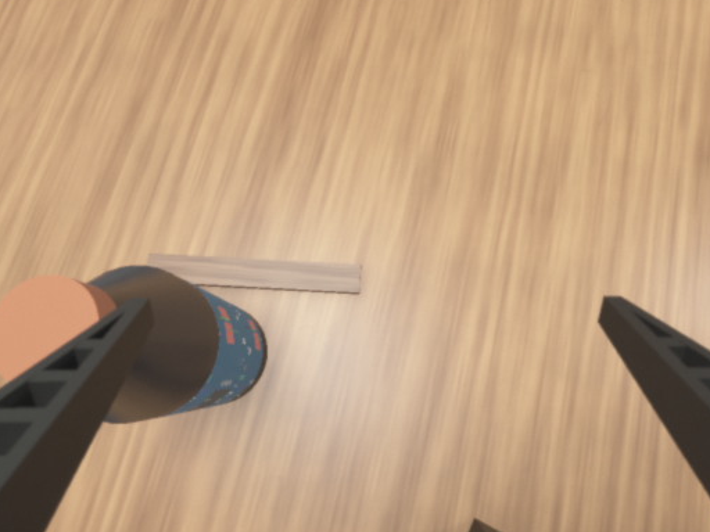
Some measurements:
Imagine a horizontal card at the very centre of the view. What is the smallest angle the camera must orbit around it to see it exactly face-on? 12°
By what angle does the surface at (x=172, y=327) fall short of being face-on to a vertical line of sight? 65°
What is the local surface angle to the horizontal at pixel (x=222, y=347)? 90°
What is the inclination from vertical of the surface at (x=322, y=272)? 90°
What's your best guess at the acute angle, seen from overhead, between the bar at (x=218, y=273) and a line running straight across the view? 3°
